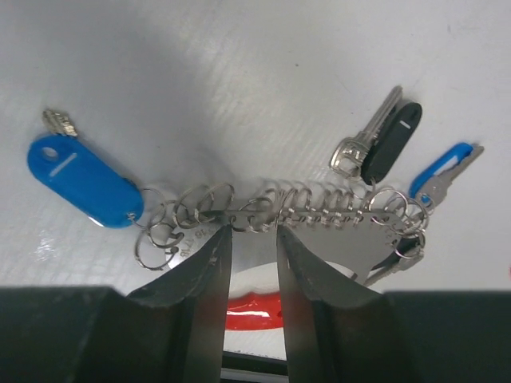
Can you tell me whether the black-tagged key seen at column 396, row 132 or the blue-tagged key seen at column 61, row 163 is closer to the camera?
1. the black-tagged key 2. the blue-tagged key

2. the blue-tagged key

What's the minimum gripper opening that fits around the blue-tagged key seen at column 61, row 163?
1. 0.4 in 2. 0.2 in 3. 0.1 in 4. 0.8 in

4. 0.8 in

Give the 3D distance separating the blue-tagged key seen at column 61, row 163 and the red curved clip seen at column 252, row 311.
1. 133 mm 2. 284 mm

1. 133 mm

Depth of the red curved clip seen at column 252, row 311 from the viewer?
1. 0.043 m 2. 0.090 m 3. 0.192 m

3. 0.192 m

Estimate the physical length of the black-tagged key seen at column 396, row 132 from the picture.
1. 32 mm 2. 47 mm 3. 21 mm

2. 47 mm

